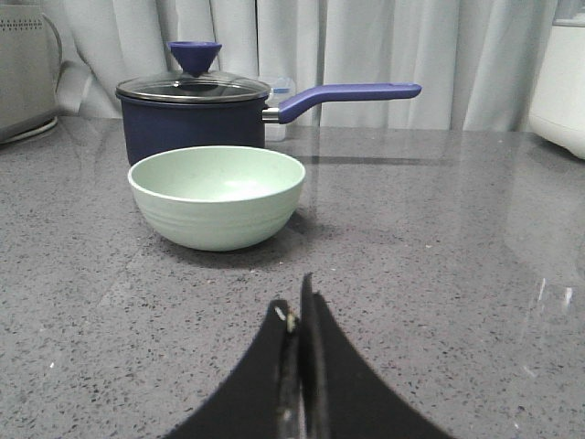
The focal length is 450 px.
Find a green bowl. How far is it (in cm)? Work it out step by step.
Position in the image: (222, 206)
Edges: (134, 198), (298, 198)
Size in pixels = 298 - 134 = 164 px
True size ≈ 11.4 cm
Depth = focal length * true size / size in pixels = 450 * 11.4 / 164 = 31.3 cm
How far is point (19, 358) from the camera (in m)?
0.233
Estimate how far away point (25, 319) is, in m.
0.263
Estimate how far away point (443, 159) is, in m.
0.586
